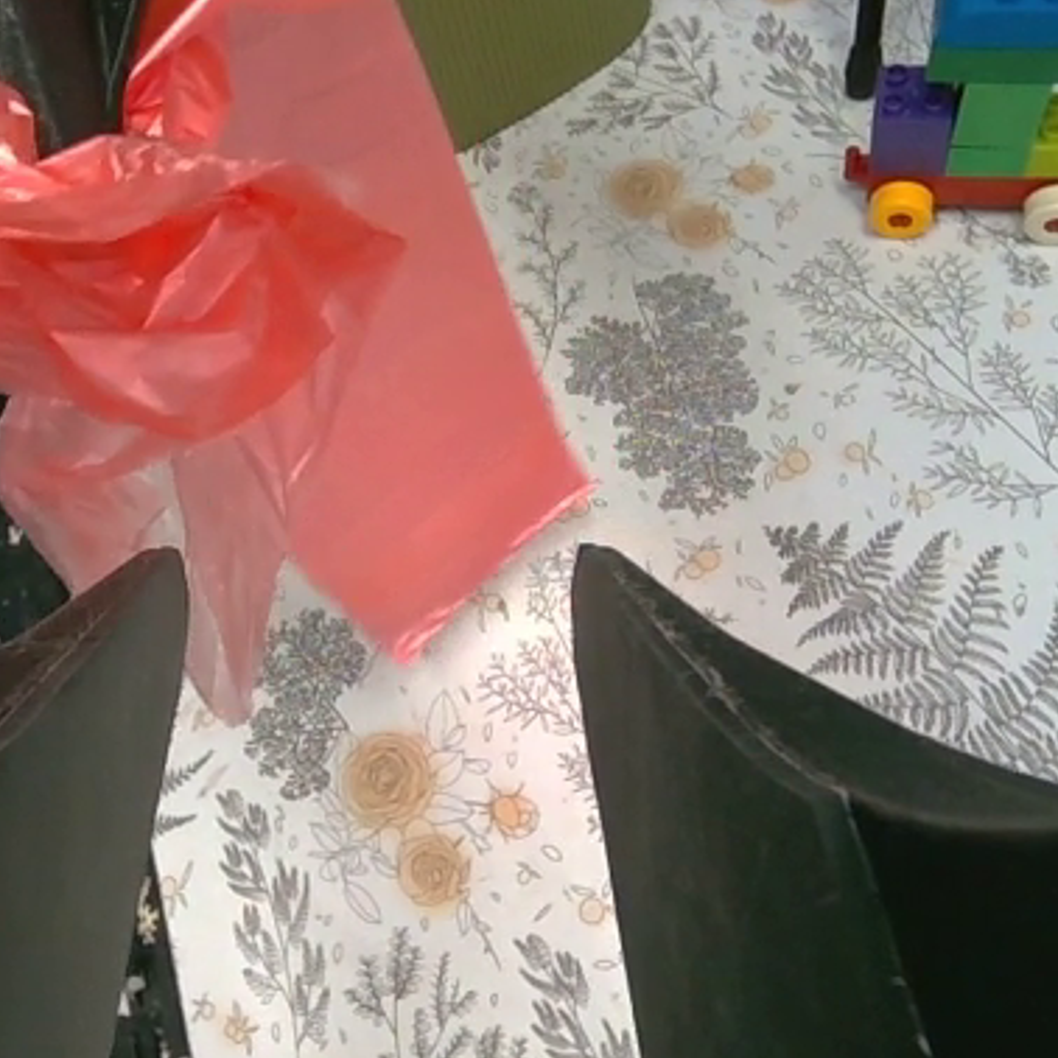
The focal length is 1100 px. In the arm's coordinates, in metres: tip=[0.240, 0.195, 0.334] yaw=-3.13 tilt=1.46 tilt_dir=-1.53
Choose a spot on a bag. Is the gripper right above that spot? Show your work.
Bag: pixel (135, 309)
Going straight down, the gripper lands at: (621, 934)
Error right in the image ≈ -0.015 m
Error up in the image ≈ 0.012 m
Image right, in the arm's axes = (cos(yaw), sin(yaw)) = (cos(-3.13), sin(-3.13)) = (-1.000, -0.012)
Image up, in the arm's axes = (-sin(yaw), cos(yaw)) = (0.012, -1.000)
Move = error right * image right + error up * image up = -0.015 * (-1.000, -0.012) + 0.012 * (0.012, -1.000) = (0.015, -0.012) m
New position = tip + move = (0.240, 0.195) + (0.015, -0.012) = (0.255, 0.183) m
Length of the move = sqrt(0.015^2 + (-0.012)^2) = 0.019 m
Lined up (within 0.02 m)? 0.019 < 0.02, so yes
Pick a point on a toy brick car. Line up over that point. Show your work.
Toy brick car: pixel (989, 96)
Going straight down, the gripper lands at: (621, 934)
Error right in the image ≈ 0.192 m
Error up in the image ≈ 0.295 m
Image right, in the arm's axes = (cos(yaw), sin(yaw)) = (cos(-3.13), sin(-3.13)) = (-1.000, -0.012)
Image up, in the arm's axes = (-sin(yaw), cos(yaw)) = (0.012, -1.000)
Move = error right * image right + error up * image up = 0.192 * (-1.000, -0.012) + 0.295 * (0.012, -1.000) = (-0.188, -0.297) m
New position = tip + move = (0.240, 0.195) + (-0.188, -0.297) = (0.052, -0.102) m
Length of the move = sqrt((-0.188)^2 + (-0.297)^2) = 0.352 m
Already lined up (within 0.02 m)? 0.352 >= 0.02, so no
